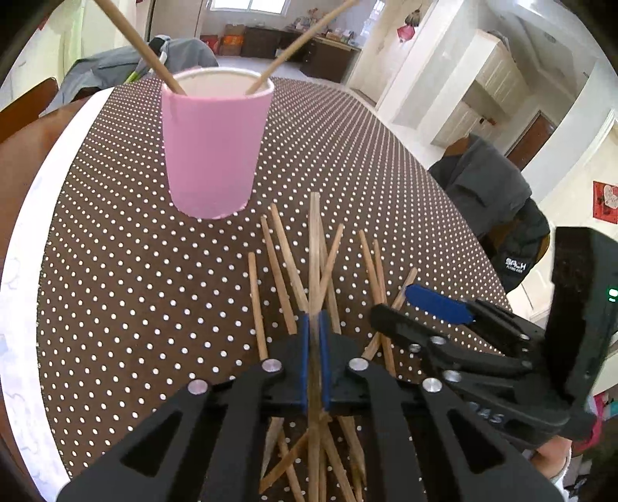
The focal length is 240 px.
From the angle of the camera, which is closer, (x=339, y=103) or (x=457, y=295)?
(x=457, y=295)

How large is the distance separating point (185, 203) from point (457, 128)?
3.84m

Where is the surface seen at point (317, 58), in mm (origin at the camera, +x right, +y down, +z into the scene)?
(91, -3014, 2646)

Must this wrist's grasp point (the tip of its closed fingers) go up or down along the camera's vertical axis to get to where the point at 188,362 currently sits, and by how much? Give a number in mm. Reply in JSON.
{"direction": "down", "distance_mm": 31}

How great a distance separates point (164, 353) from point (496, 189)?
2.727 feet

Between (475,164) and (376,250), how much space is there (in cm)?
63.8

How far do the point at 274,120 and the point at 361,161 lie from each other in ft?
0.45

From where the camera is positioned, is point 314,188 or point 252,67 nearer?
point 314,188

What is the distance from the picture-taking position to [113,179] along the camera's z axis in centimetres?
17.0

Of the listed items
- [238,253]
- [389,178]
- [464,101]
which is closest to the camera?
[238,253]

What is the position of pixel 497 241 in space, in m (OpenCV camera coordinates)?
(0.619, -0.056, 0.611)

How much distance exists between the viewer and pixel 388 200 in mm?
281

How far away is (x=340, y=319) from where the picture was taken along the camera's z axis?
0.18m

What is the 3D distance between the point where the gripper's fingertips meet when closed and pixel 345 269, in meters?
0.08

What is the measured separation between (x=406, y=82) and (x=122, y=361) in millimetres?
3364

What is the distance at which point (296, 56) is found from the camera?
3139 millimetres

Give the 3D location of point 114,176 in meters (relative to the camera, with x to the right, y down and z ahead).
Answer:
(-0.202, -0.084, 0.171)

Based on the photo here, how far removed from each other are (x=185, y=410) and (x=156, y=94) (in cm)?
45.3

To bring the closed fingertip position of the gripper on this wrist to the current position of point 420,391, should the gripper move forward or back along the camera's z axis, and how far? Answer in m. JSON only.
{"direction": "back", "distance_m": 0.068}

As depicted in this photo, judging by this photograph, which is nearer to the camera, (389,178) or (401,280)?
(401,280)

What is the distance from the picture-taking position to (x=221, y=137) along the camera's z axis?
0.13m

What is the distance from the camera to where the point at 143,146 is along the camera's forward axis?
0.20m

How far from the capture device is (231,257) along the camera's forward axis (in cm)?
17.6

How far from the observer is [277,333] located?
157mm

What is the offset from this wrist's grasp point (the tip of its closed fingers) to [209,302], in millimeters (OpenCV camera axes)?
(-70, -4, 22)

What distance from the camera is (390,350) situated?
170 mm

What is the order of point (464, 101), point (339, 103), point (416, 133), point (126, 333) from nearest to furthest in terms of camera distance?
point (126, 333) → point (339, 103) → point (464, 101) → point (416, 133)
